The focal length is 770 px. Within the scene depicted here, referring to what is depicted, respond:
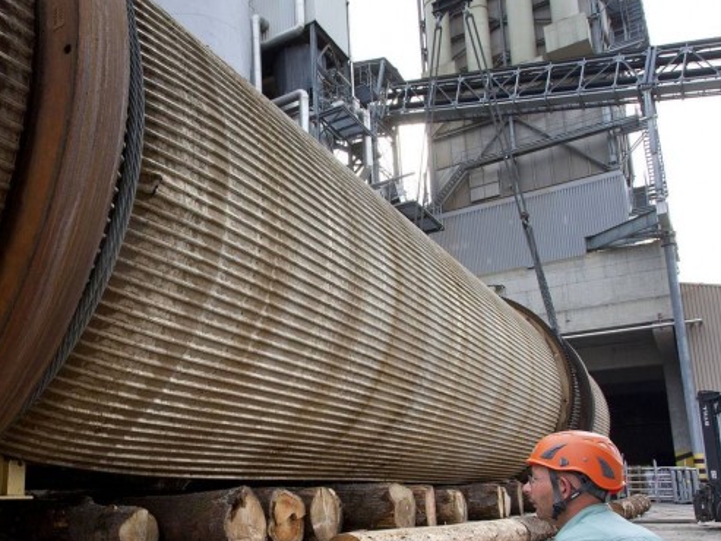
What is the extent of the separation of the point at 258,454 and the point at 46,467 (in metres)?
1.28

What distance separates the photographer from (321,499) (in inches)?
192

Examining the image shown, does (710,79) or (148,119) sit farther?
(710,79)

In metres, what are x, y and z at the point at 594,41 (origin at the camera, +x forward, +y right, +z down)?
(23.20, 6.15, -6.10)

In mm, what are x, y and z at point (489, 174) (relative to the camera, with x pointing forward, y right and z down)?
(22744, 3430, -2576)

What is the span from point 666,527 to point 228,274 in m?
11.0

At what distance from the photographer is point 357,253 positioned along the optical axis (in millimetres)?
5004

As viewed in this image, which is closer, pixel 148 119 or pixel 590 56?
pixel 148 119

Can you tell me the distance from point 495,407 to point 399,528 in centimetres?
270

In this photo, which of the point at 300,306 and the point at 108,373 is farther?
the point at 300,306

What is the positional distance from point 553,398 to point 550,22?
54.2 ft

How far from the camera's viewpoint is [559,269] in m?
20.1

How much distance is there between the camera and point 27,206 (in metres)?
2.67

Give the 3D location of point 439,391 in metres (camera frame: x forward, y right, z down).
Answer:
(6.37, 0.62, 0.99)

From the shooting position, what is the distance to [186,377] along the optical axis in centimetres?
355

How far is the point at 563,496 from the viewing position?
171 centimetres

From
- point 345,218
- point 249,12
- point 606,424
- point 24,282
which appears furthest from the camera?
point 249,12

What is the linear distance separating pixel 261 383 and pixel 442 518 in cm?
326

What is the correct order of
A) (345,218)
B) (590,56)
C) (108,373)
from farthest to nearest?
(590,56), (345,218), (108,373)

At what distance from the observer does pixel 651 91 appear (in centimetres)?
1973

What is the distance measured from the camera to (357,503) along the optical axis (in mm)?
5572

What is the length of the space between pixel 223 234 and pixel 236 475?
1.55 metres

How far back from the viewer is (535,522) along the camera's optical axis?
8.17 meters
